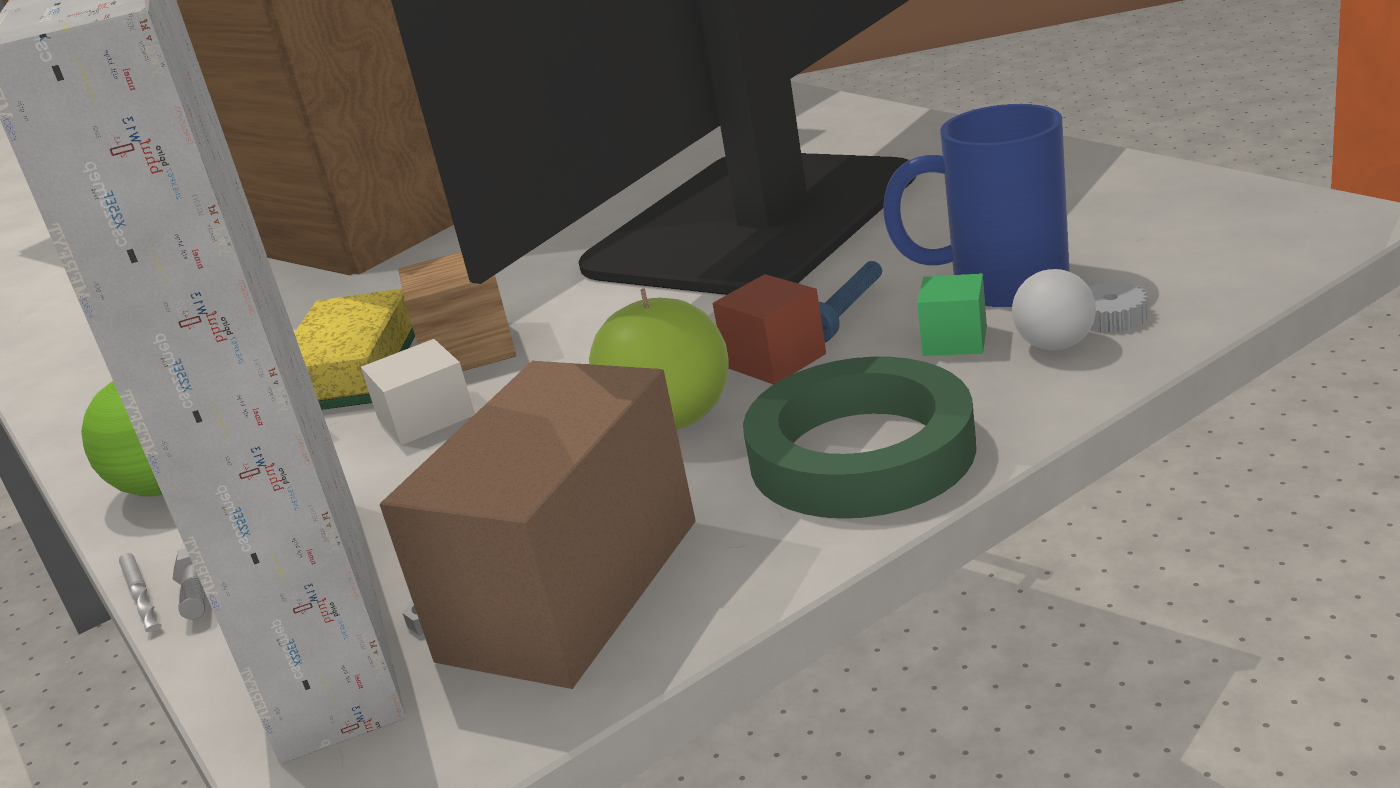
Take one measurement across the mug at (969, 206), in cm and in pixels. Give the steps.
Real size ~ 10.1 cm
Edge pixels: (883, 211), (1065, 202)
Apparent size = sqrt((1065 - 883)**2 + (211 - 202)**2) = 182 px
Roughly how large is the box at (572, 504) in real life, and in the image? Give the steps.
Real size ~ 14.5 cm
Edge pixels: (427, 641), (672, 411)
Apparent size = sqrt((672 - 427)**2 + (641 - 411)**2) = 336 px
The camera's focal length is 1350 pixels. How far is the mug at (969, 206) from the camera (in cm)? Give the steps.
Depth = focal length * real size / apparent size = 1350 * 10.1 / 182 = 74.9 cm
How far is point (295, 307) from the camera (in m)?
0.964
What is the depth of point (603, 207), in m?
1.034
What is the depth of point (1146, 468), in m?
1.975
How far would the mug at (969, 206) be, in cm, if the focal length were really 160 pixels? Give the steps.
Depth = focal length * real size / apparent size = 160 * 10.1 / 182 = 8.9 cm
